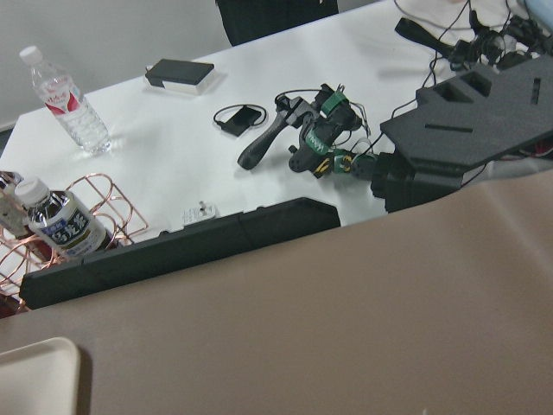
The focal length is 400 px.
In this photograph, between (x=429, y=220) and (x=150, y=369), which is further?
(x=429, y=220)

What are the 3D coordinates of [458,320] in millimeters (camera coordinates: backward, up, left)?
(-358, -98, -162)

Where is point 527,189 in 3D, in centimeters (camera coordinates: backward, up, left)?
(-42.5, 2.1, -26.6)

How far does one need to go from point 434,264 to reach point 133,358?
0.319 m

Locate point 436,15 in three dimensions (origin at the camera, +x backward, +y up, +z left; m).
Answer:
(-0.858, 0.417, -0.342)

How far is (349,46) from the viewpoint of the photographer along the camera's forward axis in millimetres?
873

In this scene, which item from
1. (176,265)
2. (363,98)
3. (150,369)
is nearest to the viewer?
(150,369)

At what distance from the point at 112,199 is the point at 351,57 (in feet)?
1.813

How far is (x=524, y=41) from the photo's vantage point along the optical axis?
0.686 metres

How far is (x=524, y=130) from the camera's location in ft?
1.494

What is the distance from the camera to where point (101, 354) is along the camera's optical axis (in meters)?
0.426

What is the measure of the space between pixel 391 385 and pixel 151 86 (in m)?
0.849

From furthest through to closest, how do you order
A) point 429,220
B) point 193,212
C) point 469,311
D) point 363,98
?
point 363,98 → point 193,212 → point 429,220 → point 469,311

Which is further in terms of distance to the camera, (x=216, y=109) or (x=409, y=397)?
(x=216, y=109)

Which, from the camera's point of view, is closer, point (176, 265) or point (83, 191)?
point (176, 265)

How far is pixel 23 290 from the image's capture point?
1.562ft

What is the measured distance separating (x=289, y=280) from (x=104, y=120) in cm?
67.9

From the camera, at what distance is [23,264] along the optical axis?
0.635 m

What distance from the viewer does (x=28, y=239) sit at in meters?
0.548

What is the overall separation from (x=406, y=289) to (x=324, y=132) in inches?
10.95

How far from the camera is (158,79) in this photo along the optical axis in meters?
0.914

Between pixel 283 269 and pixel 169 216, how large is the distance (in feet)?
0.969

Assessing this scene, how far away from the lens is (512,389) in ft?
1.037
